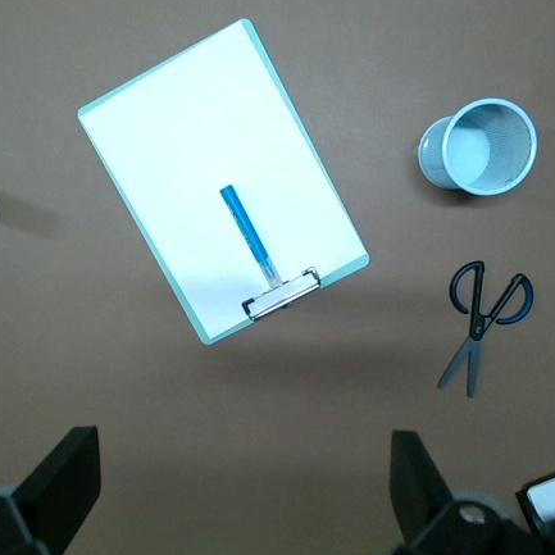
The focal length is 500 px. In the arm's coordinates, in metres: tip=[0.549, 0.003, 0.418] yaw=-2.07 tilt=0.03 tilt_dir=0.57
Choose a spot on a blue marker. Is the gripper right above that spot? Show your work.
Blue marker: at (230, 195)
Where the gripper would land: (278, 277)
Error right in the image ≈ -0.053 m
Error up in the image ≈ 0.094 m
Image right, in the arm's axes = (cos(yaw), sin(yaw)) = (cos(-2.07), sin(-2.07)) = (-0.479, -0.878)
Image up, in the arm's axes = (-sin(yaw), cos(yaw)) = (0.878, -0.479)
Move = error right * image right + error up * image up = -0.053 * (-0.479, -0.878) + 0.094 * (0.878, -0.479) = (0.108, 0.002) m
New position = tip + move = (0.549, 0.003) + (0.108, 0.002) = (0.657, 0.005) m
Distance to move = sqrt(0.108^2 + 0.002^2) = 0.108 m
Lined up (within 0.02 m)? 0.108 >= 0.02, so no
